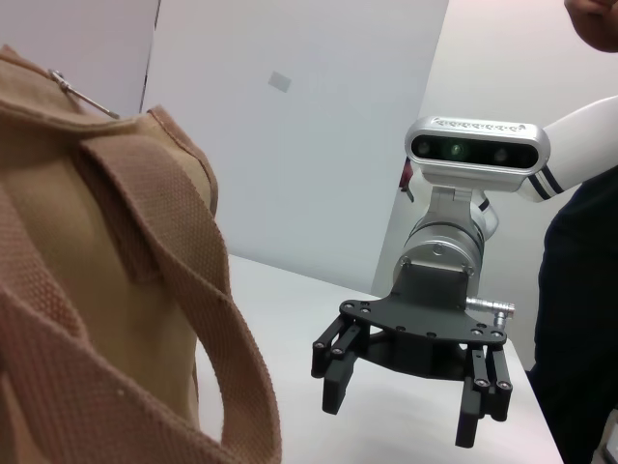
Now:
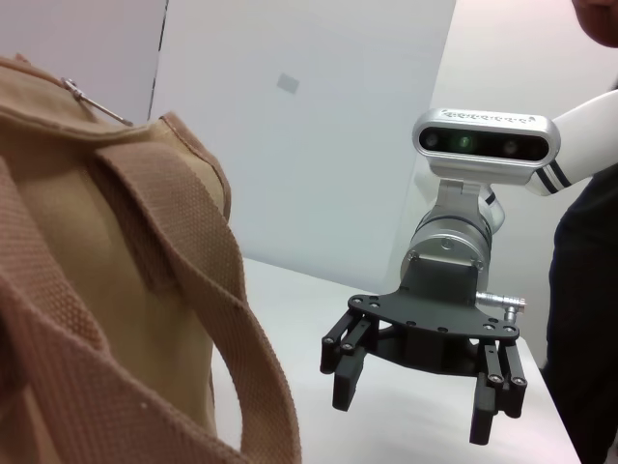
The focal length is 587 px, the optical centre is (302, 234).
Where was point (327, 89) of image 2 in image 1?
[320, 89]
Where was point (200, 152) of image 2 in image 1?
[187, 146]
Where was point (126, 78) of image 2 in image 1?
[119, 75]
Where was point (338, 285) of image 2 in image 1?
[330, 285]
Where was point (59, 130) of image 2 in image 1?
[43, 119]
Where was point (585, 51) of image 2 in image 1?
[577, 56]
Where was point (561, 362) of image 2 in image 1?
[547, 366]
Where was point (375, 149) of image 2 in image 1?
[366, 149]
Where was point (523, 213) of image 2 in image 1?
[514, 216]
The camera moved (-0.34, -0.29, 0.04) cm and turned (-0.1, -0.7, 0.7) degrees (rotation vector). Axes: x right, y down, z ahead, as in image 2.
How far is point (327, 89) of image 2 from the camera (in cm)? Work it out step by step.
In image 1: (320, 89)
Lens distortion: small
Without the rotation = (320, 89) rotated by (0.1, 0.7, -0.7) degrees = (325, 88)
Disparity in x = 325 - 327 = -2 px, too small to triangulate
Depth ≈ 88.0 cm
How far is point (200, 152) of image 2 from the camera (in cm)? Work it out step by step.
In image 1: (187, 146)
Lens distortion: small
Without the rotation = (187, 146) rotated by (0.1, 0.7, -0.7) degrees = (193, 147)
Disparity in x = 193 - 200 = -7 px, too small to triangulate
Depth ≈ 30.0 cm
